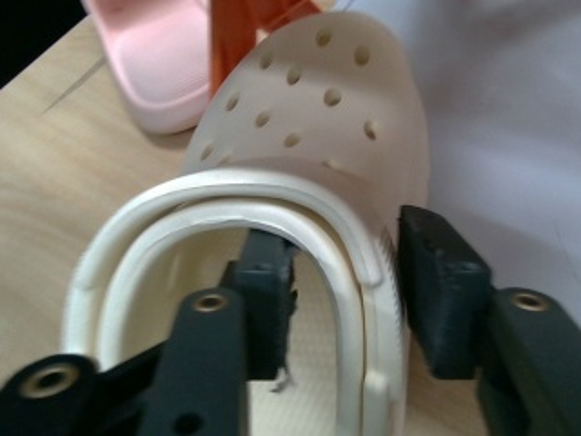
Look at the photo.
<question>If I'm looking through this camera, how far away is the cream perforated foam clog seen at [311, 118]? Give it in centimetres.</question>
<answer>12.9 cm</answer>
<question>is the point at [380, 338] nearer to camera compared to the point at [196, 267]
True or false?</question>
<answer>true</answer>
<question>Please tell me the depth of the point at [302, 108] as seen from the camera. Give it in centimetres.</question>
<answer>13.5 cm</answer>
